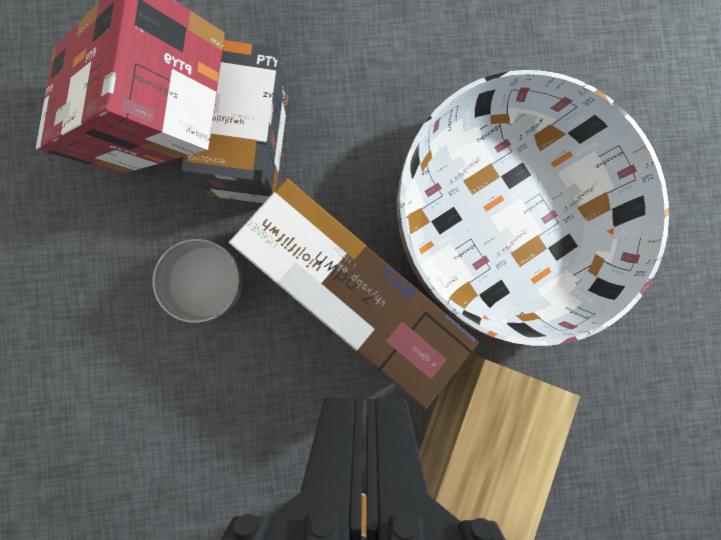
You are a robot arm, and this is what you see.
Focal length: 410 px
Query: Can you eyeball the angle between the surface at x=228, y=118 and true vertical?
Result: approx. 90 degrees
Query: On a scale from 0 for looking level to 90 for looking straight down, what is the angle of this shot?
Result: approx. 84 degrees
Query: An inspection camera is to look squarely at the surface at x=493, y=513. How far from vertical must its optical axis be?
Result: approx. 0 degrees
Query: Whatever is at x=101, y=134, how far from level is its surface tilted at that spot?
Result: approx. 90 degrees
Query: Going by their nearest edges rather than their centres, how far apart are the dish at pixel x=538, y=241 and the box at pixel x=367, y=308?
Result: approx. 0.006 m
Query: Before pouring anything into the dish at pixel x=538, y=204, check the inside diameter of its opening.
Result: approx. 0.141 m
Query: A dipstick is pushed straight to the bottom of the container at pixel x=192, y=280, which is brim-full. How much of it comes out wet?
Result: approx. 0.018 m
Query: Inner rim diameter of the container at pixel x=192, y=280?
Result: approx. 0.043 m
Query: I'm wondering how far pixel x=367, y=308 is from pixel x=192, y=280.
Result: approx. 0.115 m
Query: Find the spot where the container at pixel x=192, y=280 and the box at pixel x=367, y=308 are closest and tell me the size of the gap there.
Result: approx. 0.009 m
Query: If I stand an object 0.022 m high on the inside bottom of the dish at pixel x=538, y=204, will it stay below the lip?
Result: yes
